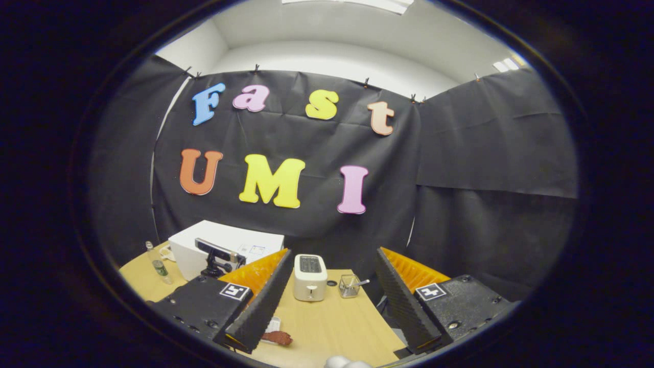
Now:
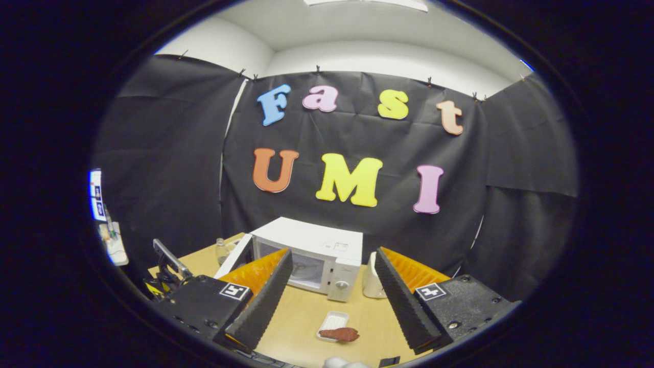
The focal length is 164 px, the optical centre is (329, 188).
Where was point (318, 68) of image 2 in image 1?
[256, 67]
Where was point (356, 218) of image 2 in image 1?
[279, 220]
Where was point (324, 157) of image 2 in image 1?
[247, 158]
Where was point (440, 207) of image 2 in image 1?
[366, 207]
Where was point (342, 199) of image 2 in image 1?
[265, 201]
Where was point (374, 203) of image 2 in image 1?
[297, 204]
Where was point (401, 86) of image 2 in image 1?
[335, 86]
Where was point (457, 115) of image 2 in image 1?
[388, 116]
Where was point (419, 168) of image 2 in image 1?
[342, 169]
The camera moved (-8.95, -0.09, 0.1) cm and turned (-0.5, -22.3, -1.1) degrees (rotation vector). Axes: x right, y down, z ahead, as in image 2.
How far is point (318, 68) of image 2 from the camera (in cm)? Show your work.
In image 1: (256, 67)
Lens distortion: too large to triangulate
Depth by eye ≈ 91.5 cm
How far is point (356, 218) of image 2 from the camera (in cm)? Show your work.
In image 1: (279, 220)
Lens distortion: too large to triangulate
Depth by eye ≈ 92.3 cm
